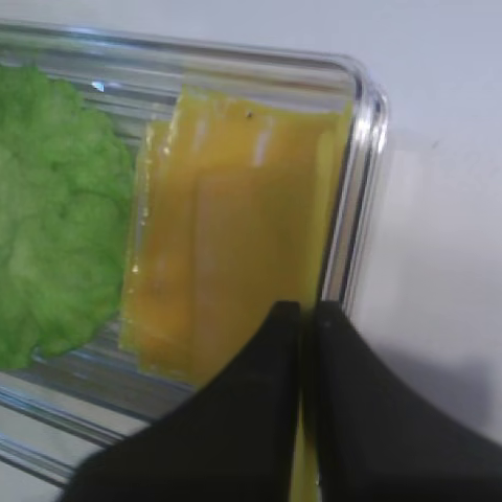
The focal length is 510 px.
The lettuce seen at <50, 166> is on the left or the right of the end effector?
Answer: My answer: left.
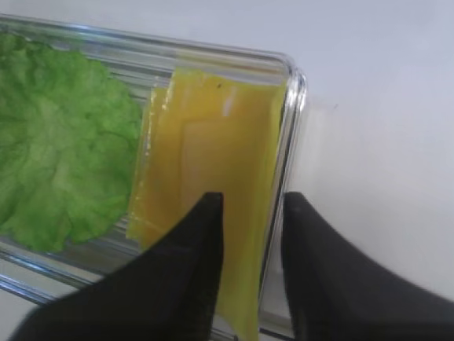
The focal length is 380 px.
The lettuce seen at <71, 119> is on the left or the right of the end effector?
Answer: My answer: left.
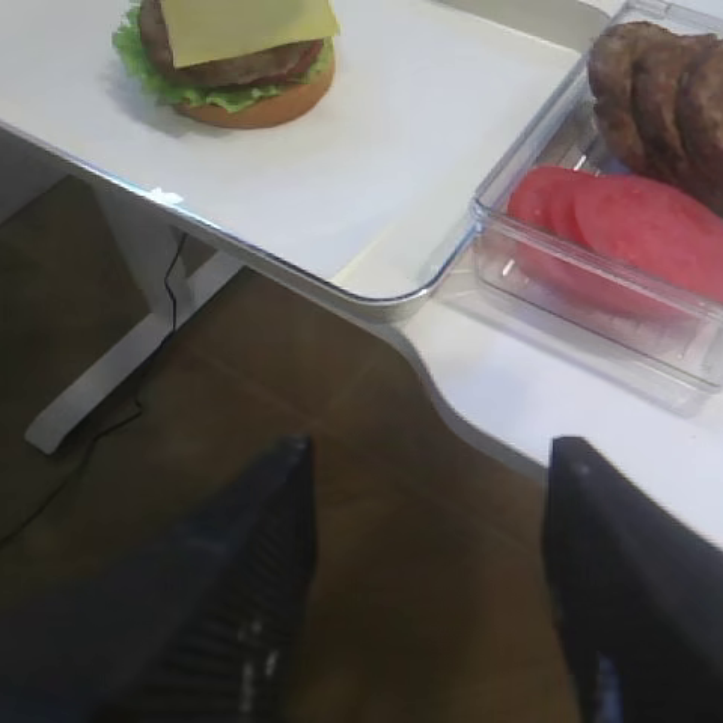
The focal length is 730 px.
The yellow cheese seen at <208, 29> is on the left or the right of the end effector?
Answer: My answer: left.
